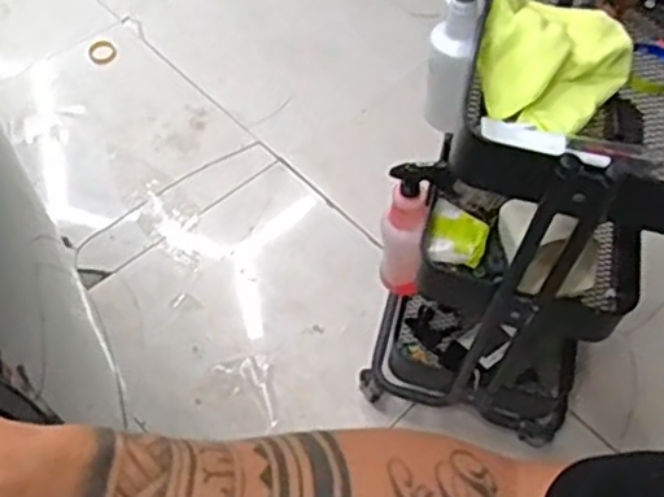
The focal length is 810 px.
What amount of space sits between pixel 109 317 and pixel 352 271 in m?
0.513

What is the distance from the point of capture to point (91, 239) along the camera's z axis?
172.6 cm

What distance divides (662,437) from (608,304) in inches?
21.76

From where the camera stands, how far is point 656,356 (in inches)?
66.23

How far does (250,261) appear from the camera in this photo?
5.669ft

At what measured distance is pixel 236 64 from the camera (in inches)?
81.13

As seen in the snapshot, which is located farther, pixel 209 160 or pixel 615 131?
pixel 209 160

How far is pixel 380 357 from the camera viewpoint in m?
1.467

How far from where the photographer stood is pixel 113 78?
202.1 centimetres

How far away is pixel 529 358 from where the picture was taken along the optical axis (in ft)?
4.763

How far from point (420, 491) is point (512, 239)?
0.929 metres

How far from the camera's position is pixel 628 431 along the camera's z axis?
62.90 inches

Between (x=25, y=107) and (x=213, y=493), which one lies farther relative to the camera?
(x=25, y=107)

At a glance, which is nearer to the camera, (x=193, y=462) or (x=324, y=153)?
(x=193, y=462)

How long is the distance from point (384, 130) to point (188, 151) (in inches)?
19.02

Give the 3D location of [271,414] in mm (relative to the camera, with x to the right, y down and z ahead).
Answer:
(-113, 307, 1531)

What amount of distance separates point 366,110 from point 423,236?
835mm

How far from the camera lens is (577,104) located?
3.355 feet

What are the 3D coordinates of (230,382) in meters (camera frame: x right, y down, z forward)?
(-0.192, 0.250, 1.543)

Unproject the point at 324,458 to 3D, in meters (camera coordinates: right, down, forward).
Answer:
(-0.003, 0.078, 0.306)

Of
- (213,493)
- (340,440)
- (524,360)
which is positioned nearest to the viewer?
(213,493)

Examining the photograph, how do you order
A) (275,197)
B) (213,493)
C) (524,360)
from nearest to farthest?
1. (213,493)
2. (524,360)
3. (275,197)

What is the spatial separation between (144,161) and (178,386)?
610 millimetres
